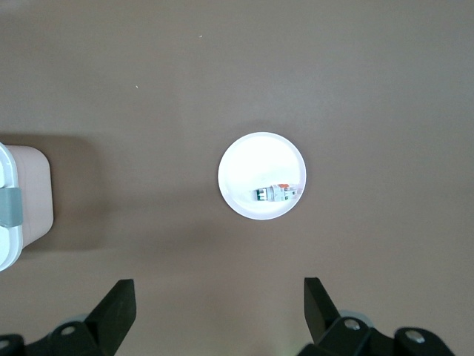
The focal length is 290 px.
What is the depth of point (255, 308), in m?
0.655
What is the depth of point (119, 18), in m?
0.578
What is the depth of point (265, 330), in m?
0.661
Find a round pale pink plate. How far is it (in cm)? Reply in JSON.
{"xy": [261, 175], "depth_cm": 61.5}
